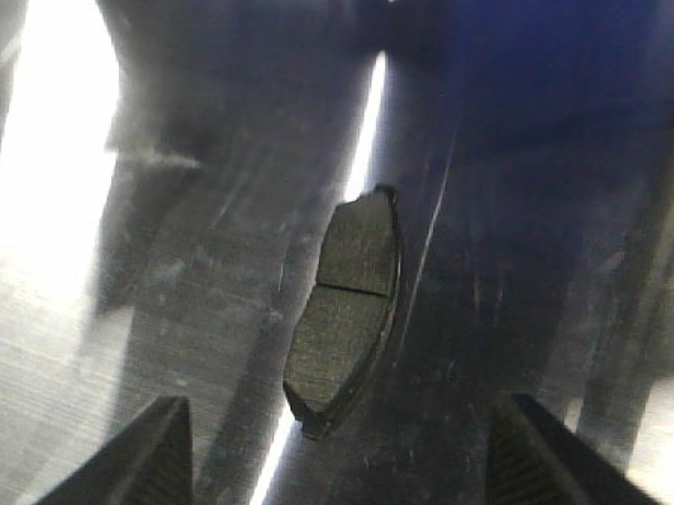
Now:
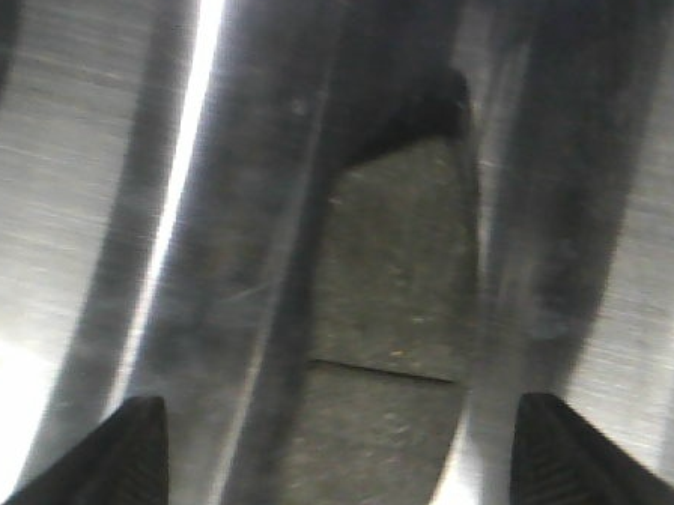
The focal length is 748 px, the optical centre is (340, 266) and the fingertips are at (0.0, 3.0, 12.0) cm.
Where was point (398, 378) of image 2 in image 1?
[354, 291]
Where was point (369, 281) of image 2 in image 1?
[345, 246]
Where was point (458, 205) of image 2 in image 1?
[387, 216]
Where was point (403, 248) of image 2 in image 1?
[362, 233]
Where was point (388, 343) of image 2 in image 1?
[351, 274]
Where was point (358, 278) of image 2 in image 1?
[340, 245]
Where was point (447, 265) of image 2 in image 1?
[381, 240]
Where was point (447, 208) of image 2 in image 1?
[383, 217]
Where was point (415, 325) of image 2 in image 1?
[365, 266]
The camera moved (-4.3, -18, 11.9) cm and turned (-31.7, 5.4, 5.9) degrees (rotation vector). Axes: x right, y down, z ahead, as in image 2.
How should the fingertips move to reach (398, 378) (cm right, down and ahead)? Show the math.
In image 1: (354, 291)
Lens distortion: small
Without the rotation = (354, 291) rotated by (31.7, -5.4, -5.9) degrees = (257, -160)
Shift in y = -160 - 378 = -538 px
Pixels from centre = -160 - 266 = -426 px
Depth = (focal length · move down - pixels from centre · move ahead) / shift = (748 · (-18) - (-426) · 11.9) / (-538) = (-13464 - (-5069.4)) / (-538) = -8394.6 / (-538) = 15.6 cm
Right of the camera = (x - centre x) · depth / focal length = (398 - 340) · 15.6 / 748 = 1.2 cm
Down from the camera = (y - centre y) · depth / focal length = (378 - 266) · 15.6 / 748 = 2.3 cm
Offset = (right, down, depth) - fingertips = (1.2, 2.3, 15.6) - (0.0, 3.0, 12.0) = (1.2, -0.7, 3.6) cm
Would the fingertips close on that exact spot? no
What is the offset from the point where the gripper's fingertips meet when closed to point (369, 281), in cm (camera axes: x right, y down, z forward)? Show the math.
In image 1: (345, 246)
Lens distortion: small
Without the rotation = (345, 246) rotated by (31.7, -5.4, -5.9) degrees = (239, -221)
Shift in y = -221 - 281 = -502 px
Pixels from centre = -221 - 266 = -487 px
Depth = (focal length · move down - pixels from centre · move ahead) / shift = (748 · (-18) - (-487) · 11.9) / (-502) = (-13464 - (-5795.3)) / (-502) = -7668.7 / (-502) = 15.3 cm
Right of the camera = (x - centre x) · depth / focal length = (369 - 340) · 15.3 / 748 = 0.6 cm
Down from the camera = (y - centre y) · depth / focal length = (281 - 266) · 15.3 / 748 = 0.3 cm
Offset = (right, down, depth) - fingertips = (0.6, 0.3, 15.3) - (0.0, 3.0, 12.0) = (0.6, -2.7, 3.3) cm
Would the fingertips close on that exact spot? no
